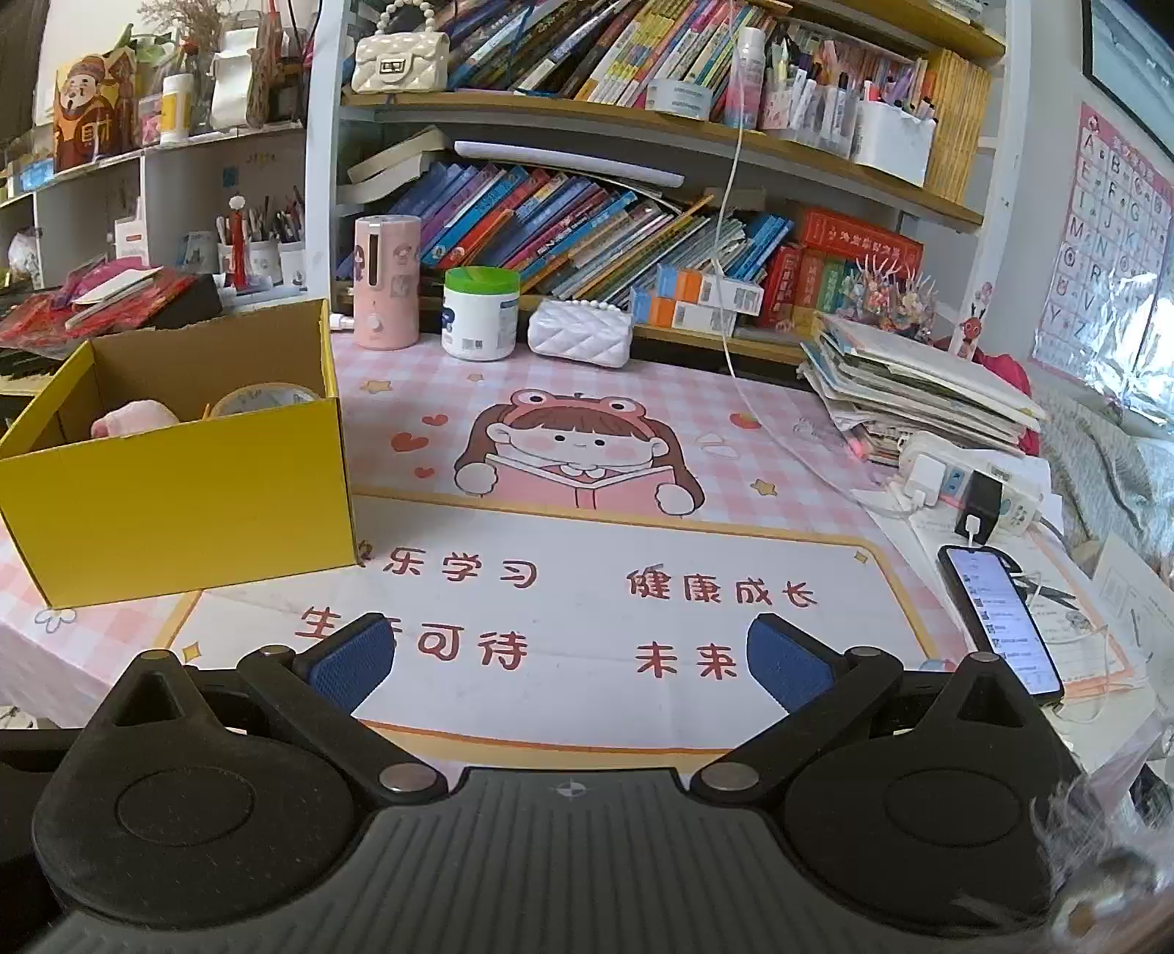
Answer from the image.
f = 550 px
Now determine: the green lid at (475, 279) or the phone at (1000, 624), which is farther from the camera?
the green lid
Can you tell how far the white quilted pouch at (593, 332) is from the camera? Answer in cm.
65 centimeters
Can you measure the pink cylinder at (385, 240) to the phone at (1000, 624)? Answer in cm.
74 centimeters
